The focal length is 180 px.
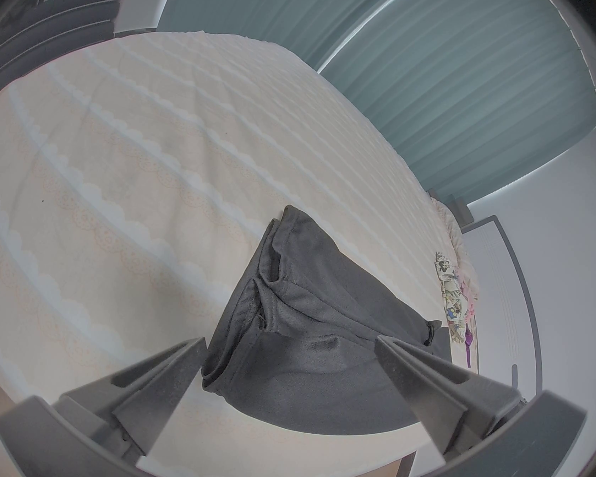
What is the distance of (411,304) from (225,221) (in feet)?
1.327

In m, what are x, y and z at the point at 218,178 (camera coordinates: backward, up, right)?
(-0.188, 0.067, -0.086)

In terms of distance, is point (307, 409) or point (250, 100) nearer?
point (307, 409)

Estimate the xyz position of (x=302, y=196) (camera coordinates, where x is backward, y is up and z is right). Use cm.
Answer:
(-26.3, 6.0, 0.6)

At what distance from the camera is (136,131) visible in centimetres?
14.3

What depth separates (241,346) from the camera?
127 millimetres

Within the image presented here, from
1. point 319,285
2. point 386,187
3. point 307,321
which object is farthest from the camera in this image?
point 386,187

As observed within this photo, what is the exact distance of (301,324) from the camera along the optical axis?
6.55 inches

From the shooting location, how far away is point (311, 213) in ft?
0.854

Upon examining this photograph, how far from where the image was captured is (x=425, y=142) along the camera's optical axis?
1.256 metres

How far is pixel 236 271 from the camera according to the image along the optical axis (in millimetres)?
160

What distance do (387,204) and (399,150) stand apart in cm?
126.6

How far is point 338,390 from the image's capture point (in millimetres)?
158

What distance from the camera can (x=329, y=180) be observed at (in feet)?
1.096

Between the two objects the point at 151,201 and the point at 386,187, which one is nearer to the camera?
the point at 151,201

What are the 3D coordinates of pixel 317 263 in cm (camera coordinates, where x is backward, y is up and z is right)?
(-21.0, -2.9, 2.2)

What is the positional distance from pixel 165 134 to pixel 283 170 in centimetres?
16.2

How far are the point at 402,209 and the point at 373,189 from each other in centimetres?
18.7

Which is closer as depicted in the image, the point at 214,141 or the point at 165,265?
the point at 165,265

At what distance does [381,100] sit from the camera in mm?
1133

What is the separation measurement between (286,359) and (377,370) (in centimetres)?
14.4

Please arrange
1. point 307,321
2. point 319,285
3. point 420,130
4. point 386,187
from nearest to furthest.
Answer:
point 307,321, point 319,285, point 386,187, point 420,130

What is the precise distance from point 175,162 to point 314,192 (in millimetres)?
197
